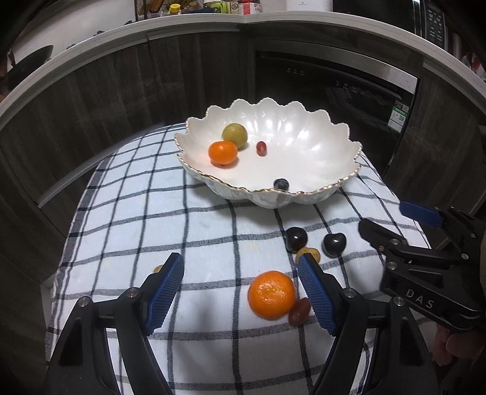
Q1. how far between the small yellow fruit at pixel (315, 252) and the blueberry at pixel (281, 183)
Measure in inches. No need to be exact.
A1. about 4 inches

